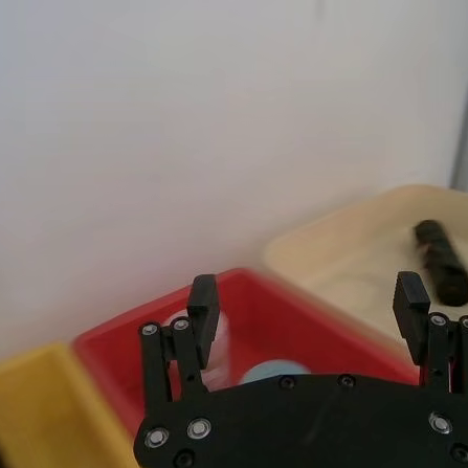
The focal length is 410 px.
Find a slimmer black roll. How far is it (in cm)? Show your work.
Position in the image: (453, 287)
Endpoints: (426, 269), (458, 257)
Size in the image = √((458 - 426)² + (269 - 257)²) = 34 px
Physical size ≈ 4.5 cm
Depth = focal length × physical size / size in the image = 410 × 4.5 / 34 = 54.3 cm
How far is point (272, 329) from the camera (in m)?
0.415
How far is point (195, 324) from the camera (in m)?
0.157
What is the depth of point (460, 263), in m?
0.566
